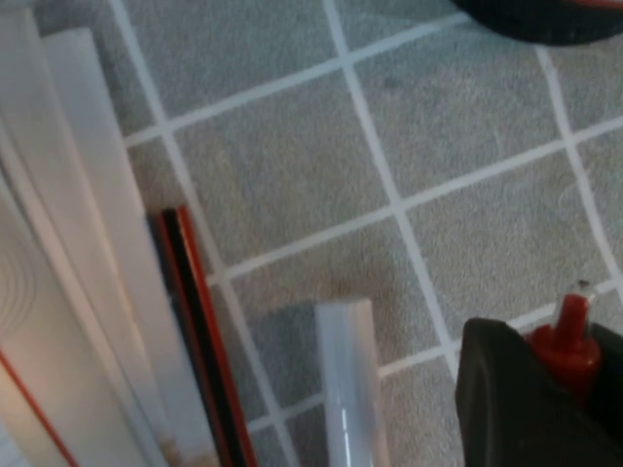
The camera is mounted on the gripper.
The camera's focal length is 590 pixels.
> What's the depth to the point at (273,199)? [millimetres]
Approximately 148 millimetres.
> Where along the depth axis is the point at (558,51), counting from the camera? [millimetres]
I'd say 150 millimetres.
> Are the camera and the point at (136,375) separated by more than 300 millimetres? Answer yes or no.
no
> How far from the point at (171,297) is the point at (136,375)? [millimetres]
It comes to 20 millimetres.
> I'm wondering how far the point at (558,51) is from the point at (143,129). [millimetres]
I get 105 millimetres.
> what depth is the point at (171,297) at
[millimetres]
About 145 millimetres from the camera.
